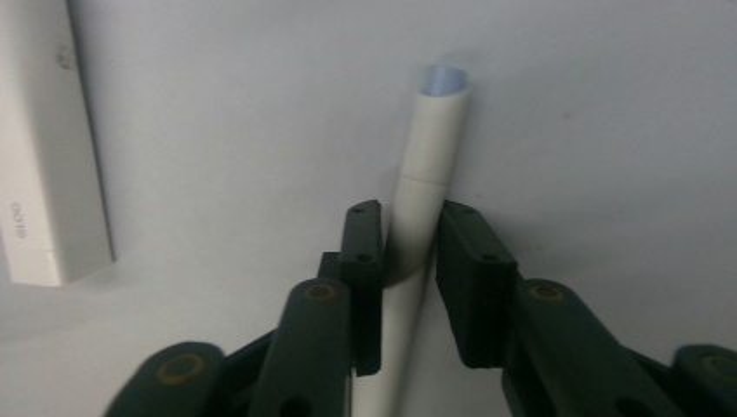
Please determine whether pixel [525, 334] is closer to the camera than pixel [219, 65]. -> Yes
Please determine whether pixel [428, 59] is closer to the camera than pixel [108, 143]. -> Yes
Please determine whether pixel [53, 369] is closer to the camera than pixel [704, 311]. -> No
